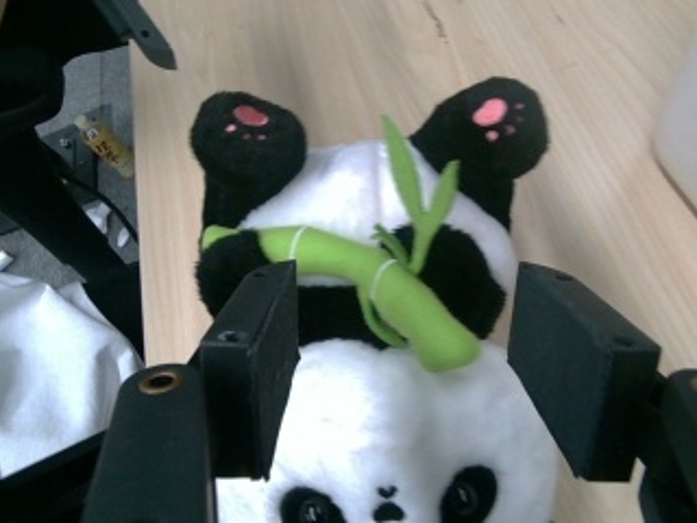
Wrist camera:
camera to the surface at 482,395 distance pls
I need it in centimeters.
15.5 cm
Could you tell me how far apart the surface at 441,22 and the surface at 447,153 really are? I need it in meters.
0.229 m
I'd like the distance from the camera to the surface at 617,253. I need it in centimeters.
26.2 cm
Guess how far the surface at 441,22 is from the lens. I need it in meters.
0.368 m
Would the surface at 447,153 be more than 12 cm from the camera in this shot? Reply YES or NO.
YES
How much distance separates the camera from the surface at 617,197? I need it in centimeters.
27.6 cm
